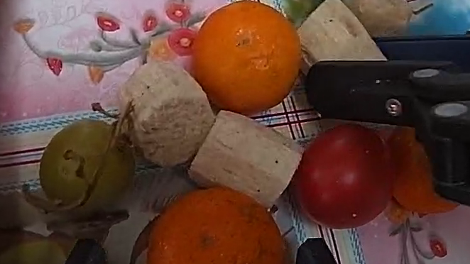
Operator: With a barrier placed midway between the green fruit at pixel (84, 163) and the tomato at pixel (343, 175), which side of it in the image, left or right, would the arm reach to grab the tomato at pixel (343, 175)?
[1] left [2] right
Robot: [2]
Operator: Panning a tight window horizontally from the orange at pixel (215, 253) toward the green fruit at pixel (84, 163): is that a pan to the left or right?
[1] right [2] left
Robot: [2]
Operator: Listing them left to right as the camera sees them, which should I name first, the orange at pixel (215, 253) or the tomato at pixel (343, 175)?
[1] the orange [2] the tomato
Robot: [1]
